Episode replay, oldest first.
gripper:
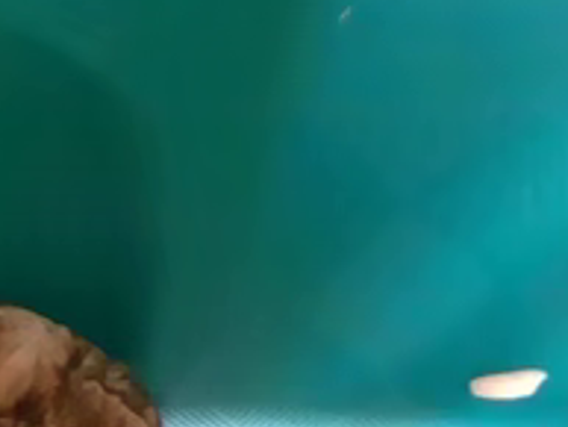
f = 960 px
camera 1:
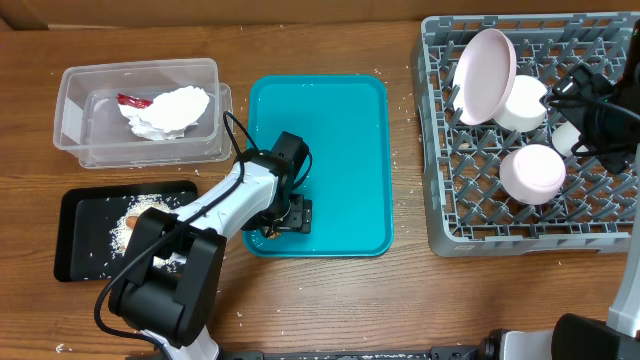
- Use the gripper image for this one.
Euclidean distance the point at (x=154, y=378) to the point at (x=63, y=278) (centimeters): 1.3
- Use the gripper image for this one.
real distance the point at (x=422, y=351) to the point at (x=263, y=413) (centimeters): 1.5
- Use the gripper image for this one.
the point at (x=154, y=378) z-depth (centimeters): 8.3
